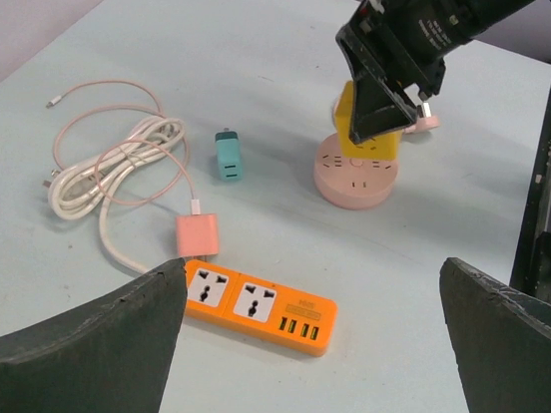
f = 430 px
Operator: From the camera's viewpoint, is pixel [166, 216] closer in than pixel [197, 93]? Yes or no?
Robot: Yes.
Operator: Camera-wise, pixel [172, 96] or pixel [141, 390], which is closer? Answer in a sentence.
Robot: That's pixel [141, 390].
Operator: Pixel [409, 210]: less than 20 cm from camera? Yes or no?
Robot: No.
Operator: What's the distance from my viewpoint to pixel [474, 389], in cm? Tell me briefly.
Robot: Close to 11.0 cm.
Operator: How far does the camera sit from pixel [526, 190], in cm? Tell me briefly.
Robot: Roughly 52.2 cm.
Operator: What is the direct line distance between pixel [409, 210] and pixel [166, 216], in cm? Tell me briefly.
Robot: roughly 28.6 cm
